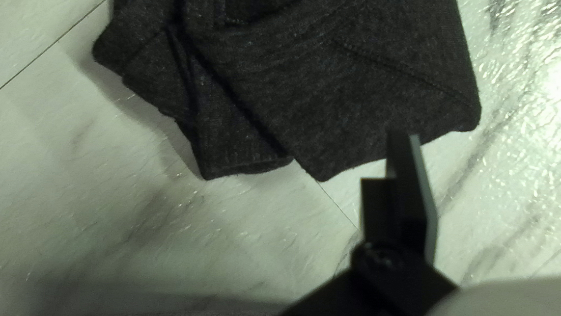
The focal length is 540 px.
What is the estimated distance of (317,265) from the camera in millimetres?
350

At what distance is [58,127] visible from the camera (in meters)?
0.364

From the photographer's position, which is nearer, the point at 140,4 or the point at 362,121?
the point at 362,121

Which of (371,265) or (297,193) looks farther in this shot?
(297,193)

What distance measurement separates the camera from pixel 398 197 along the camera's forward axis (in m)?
0.117

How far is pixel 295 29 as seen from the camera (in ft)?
0.910

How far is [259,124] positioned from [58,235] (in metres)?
0.166

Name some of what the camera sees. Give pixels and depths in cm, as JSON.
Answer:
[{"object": "sweatshirt", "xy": [400, 64], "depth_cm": 27.8}]

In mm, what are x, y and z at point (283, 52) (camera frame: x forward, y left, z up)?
(277, -2, 52)

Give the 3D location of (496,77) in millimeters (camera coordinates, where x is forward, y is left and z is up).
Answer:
(340, -137, 51)

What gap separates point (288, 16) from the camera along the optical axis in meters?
0.276

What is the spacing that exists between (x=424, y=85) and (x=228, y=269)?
0.169m

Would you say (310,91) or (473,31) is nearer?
(310,91)

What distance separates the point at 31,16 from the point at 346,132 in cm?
22.3

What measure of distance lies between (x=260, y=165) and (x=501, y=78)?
16.1 cm

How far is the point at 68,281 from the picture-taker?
1.192 ft

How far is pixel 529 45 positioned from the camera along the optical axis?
1.109ft

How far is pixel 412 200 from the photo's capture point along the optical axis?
115 mm
